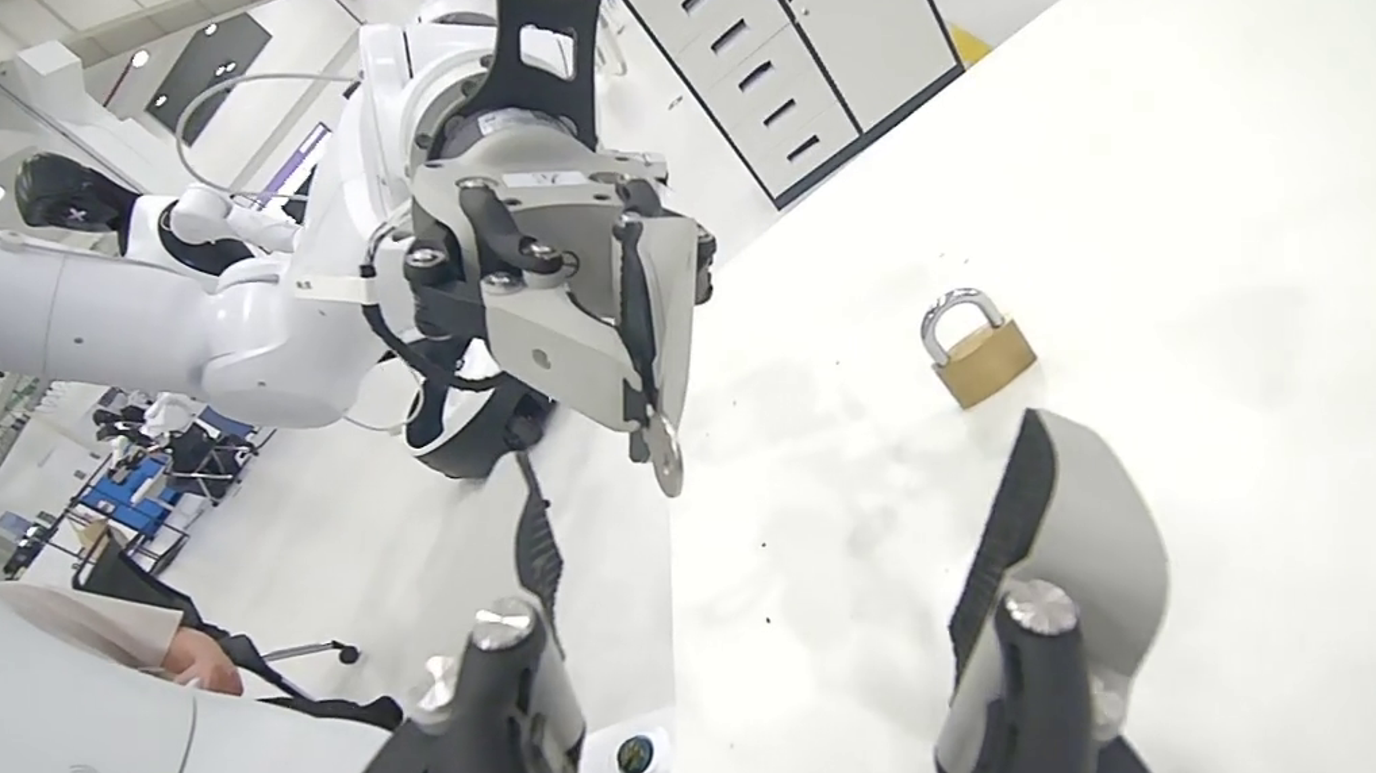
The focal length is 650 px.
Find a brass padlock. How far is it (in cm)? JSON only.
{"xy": [979, 356], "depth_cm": 31.1}
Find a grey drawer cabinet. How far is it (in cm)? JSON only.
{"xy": [803, 52], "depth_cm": 198.7}
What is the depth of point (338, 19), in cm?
507.5
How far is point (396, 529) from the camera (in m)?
2.865
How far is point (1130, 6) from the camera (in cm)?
42.7
